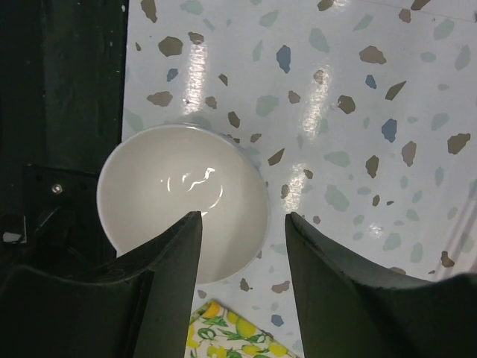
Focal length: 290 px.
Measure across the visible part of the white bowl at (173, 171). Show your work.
Physical size ≈ 11.9 cm
Edges: (101, 171), (266, 229)
Size in the image = sqrt((266 - 101)^2 + (229 - 171)^2) = 175 px
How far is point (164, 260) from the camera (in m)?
0.086
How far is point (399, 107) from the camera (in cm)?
23.1
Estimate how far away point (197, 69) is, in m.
0.231
